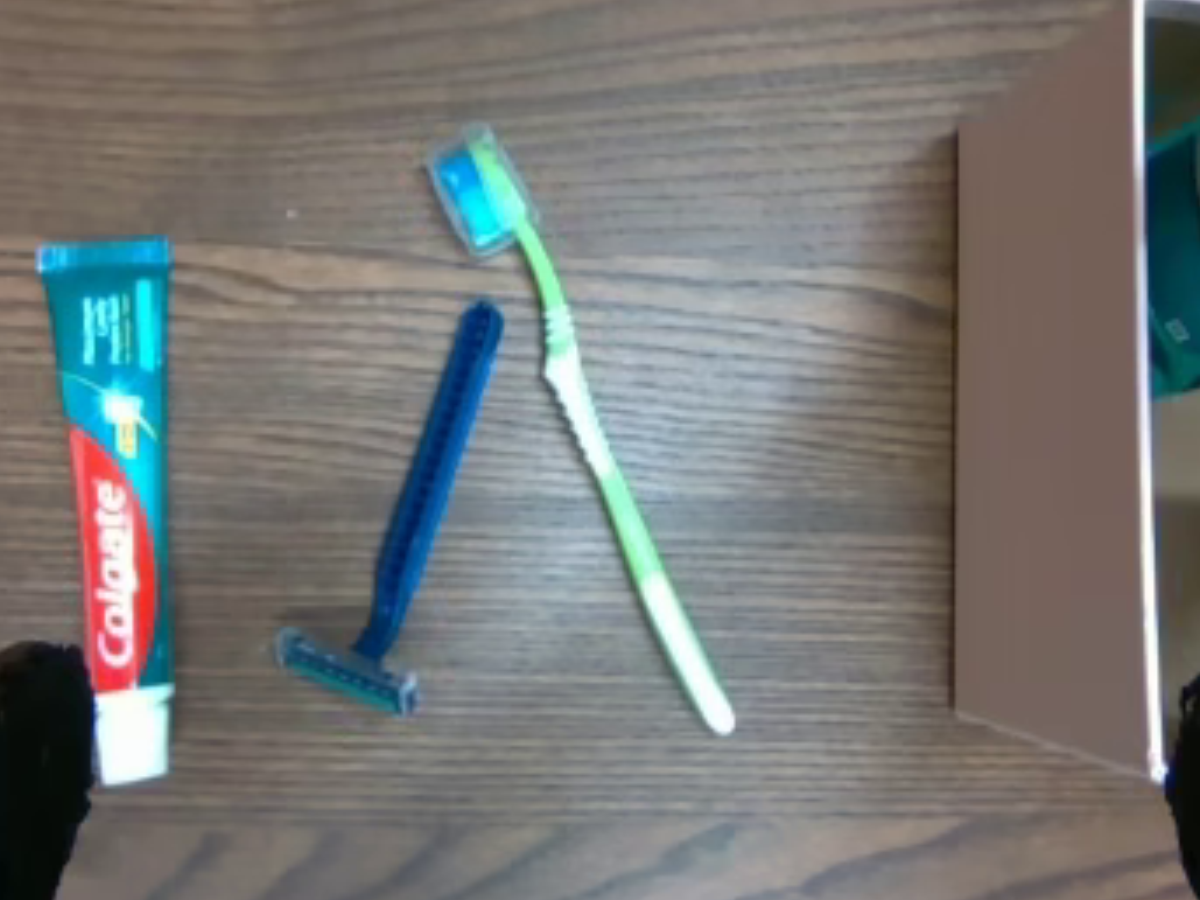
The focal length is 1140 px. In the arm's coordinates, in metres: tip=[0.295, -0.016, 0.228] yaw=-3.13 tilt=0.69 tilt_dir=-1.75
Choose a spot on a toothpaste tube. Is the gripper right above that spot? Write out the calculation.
Toothpaste tube: at (106, 281)
Going straight down, the gripper lands at: (492, 607)
Offset right in the picture ≈ -0.111 m
Offset up in the picture ≈ 0.088 m
Picture right, in the arm's axes = (cos(yaw), sin(yaw)) = (cos(-3.13), sin(-3.13)) = (-1.000, -0.012)
Picture up, in the arm's axes = (-sin(yaw), cos(yaw)) = (0.012, -1.000)
Move = offset right · picture right + offset up · picture up = -0.111 · (-1.000, -0.012) + 0.088 · (0.012, -1.000) = (0.112, -0.087) m
Goal = tip + move = (0.295, -0.016) + (0.112, -0.087) = (0.407, -0.103) m
Distance to move = √(0.112² + (-0.087)²) = 0.142 m
Lined up (within 0.02 m)? 0.142 ≥ 0.02, so no
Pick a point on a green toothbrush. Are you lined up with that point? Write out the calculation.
Green toothbrush: at (477, 183)
Going straight down, the gripper lands at: (492, 607)
Offset right in the picture ≈ -0.010 m
Offset up in the picture ≈ 0.121 m
Picture right, in the arm's axes = (cos(yaw), sin(yaw)) = (cos(-3.13), sin(-3.13)) = (-1.000, -0.012)
Picture up, in the arm's axes = (-sin(yaw), cos(yaw)) = (0.012, -1.000)
Move = offset right · picture right + offset up · picture up = -0.010 · (-1.000, -0.012) + 0.121 · (0.012, -1.000) = (0.011, -0.121) m
Goal = tip + move = (0.295, -0.016) + (0.011, -0.121) = (0.306, -0.137) m
Distance to move = √(0.011² + (-0.121)²) = 0.121 m
Lined up (within 0.02 m)? 0.121 ≥ 0.02, so no
